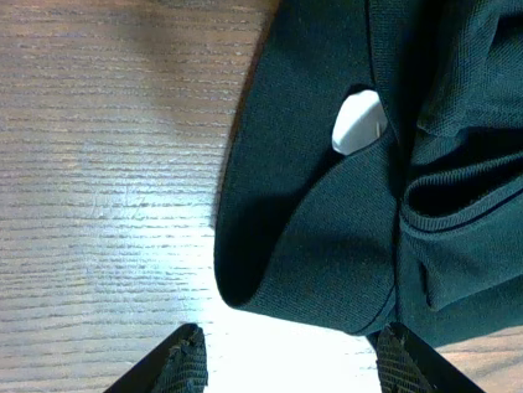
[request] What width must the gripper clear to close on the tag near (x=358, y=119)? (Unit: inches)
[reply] About 0.9 inches
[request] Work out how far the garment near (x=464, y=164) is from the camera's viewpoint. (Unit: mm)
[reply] About 152 millimeters
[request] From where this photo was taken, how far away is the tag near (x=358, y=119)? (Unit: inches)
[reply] About 6.5 inches
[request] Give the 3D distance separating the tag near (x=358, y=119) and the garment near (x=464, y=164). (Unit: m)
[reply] About 0.045 meters
